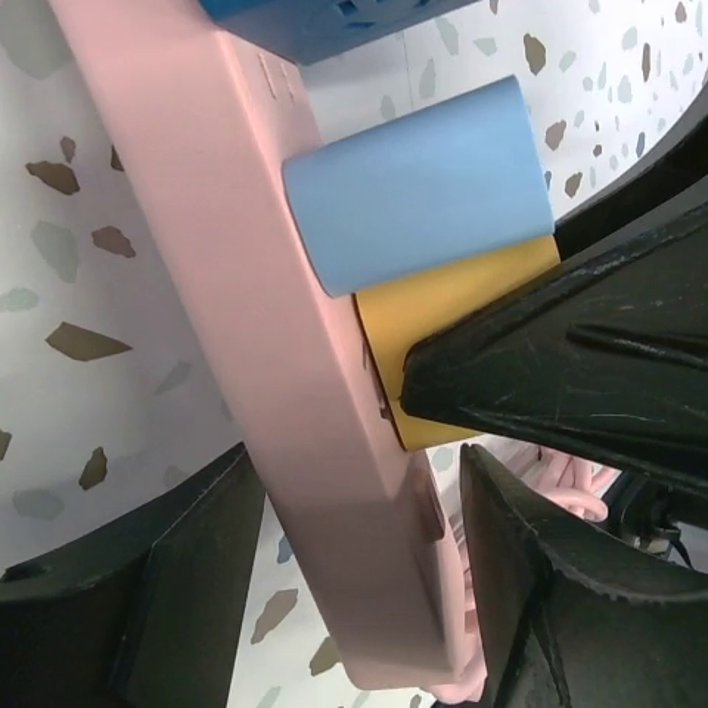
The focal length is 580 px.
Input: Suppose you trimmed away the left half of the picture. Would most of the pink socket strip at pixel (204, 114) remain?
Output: no
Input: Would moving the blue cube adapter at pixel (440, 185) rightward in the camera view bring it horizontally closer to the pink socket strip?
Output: no
